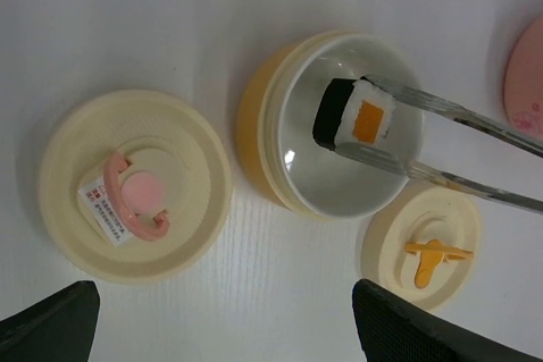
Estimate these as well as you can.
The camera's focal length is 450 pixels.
Moving the sushi roll located at x=354, y=109 over to the pink handle located at x=117, y=165 requires a horizontal shift in the frame to the left.
Looking at the image, the pink handle located at x=117, y=165 is positioned relative to the sushi roll located at x=354, y=109 in this vertical direction: down.
